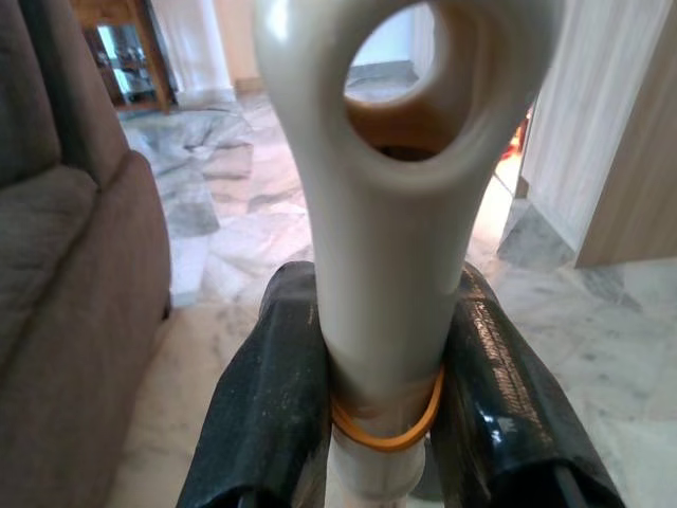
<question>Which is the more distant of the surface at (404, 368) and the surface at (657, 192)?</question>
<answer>the surface at (657, 192)</answer>
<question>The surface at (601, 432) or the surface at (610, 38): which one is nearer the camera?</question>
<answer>the surface at (601, 432)</answer>
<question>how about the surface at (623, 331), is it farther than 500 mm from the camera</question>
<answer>yep</answer>
